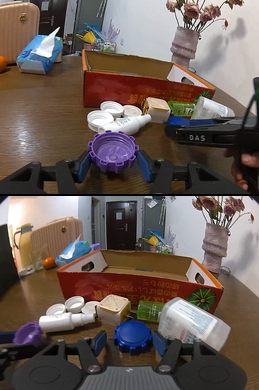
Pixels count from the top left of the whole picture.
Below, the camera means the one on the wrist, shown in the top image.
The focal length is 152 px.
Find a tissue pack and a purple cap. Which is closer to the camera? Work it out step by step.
Tissue pack: at (38, 56), depth ≈ 35.4 cm
Purple cap: at (113, 151), depth ≈ 16.0 cm
Comparison: 16.0 < 35.4
Answer: purple cap
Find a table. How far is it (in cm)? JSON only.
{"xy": [14, 113], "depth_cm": 23.2}
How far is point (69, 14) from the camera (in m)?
3.69
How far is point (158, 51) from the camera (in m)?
1.23
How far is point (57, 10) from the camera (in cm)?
348.1
